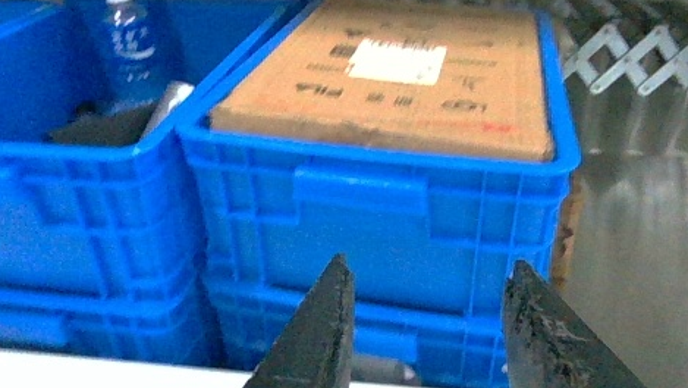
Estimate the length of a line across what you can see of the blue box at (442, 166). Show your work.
Actual span ≈ 30.0 cm
Edges: (193, 170), (577, 165)
Span in pixels = √((577 − 193)² + (170 − 165)²) = 384 px
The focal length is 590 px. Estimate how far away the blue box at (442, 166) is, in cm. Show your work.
Depth = focal length × actual span ÷ span in pixels = 590 × 30.0 ÷ 384 = 46.1 cm
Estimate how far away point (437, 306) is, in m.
0.50
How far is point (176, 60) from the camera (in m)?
0.82
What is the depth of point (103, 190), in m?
0.45
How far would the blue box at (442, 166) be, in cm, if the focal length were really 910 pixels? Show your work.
Depth = focal length × actual span ÷ span in pixels = 910 × 30.0 ÷ 384 = 71.1 cm
